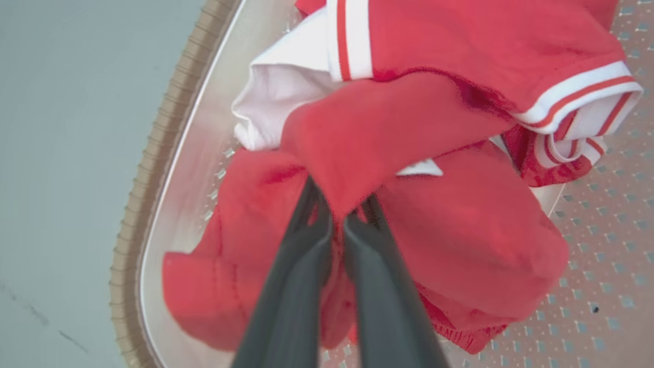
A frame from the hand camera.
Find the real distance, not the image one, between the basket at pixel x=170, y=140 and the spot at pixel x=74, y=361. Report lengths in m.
0.377 metres
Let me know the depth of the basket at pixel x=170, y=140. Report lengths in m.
0.183 metres
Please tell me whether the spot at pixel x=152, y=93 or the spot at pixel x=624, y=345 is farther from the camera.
the spot at pixel x=152, y=93
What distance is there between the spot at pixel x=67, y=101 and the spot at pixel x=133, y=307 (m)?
0.287 metres
